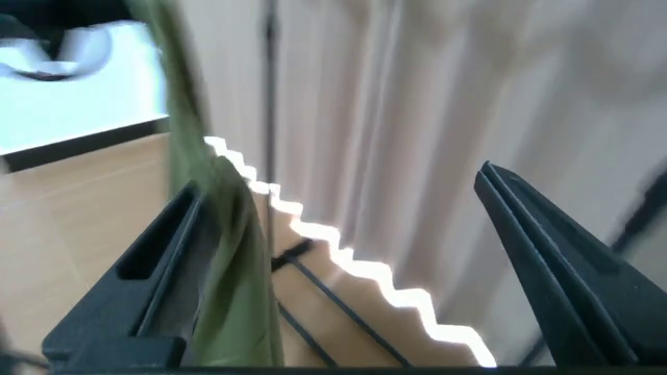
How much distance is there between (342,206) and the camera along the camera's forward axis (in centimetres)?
114.4

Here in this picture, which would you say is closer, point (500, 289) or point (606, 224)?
point (606, 224)

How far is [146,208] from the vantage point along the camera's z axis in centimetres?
131.8

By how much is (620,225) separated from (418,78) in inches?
19.72

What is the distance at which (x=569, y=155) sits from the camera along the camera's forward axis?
0.64 m

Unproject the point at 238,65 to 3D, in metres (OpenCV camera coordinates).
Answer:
(-0.323, -0.434, 1.183)

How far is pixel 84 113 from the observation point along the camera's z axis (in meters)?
1.53

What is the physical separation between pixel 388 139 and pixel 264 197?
0.70 metres

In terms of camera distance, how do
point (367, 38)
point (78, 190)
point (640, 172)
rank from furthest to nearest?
point (78, 190), point (367, 38), point (640, 172)

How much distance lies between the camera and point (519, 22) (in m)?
0.60

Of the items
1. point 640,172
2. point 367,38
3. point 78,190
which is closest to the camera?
point 640,172

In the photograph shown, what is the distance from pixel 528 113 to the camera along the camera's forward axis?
668 millimetres

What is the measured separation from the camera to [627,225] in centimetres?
63.5

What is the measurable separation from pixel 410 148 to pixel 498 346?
0.63 meters

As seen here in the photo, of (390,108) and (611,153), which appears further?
(390,108)

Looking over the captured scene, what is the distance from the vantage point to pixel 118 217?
127.0 centimetres

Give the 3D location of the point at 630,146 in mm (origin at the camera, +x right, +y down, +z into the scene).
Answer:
(517, -73, 574)

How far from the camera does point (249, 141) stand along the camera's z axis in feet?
4.40

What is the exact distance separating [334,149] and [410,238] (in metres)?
0.35

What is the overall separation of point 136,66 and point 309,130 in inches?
42.14

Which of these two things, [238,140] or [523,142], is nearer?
[523,142]

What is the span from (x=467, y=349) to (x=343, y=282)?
408 millimetres

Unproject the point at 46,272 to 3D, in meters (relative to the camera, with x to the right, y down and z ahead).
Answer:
(-0.904, 0.266, 1.065)
